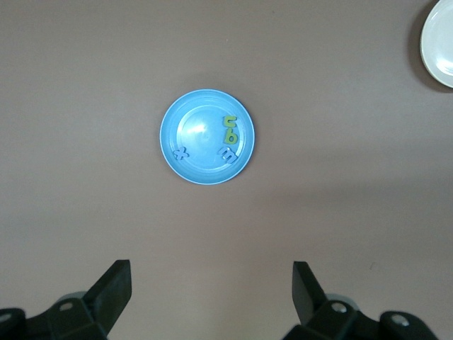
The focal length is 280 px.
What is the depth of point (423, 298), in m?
0.642
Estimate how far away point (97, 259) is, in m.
0.645
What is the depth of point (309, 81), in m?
0.577
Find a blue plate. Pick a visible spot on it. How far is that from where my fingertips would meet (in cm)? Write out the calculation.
Where the fingertips would meet: at (211, 276), depth ≈ 16.4 cm
Blue plate: at (202, 120), depth ≈ 58.9 cm
Ahead = object depth - fingertip depth = 58.9 - 16.4 = 42.5 cm
Right of the fingertips ≈ -4.7 cm
Down from the fingertips ≈ -17.6 cm
Straight-line distance = √(ahead² + right² + down²) = √(42.5² + (-4.7)² + (-17.6)²) = 46.2 cm
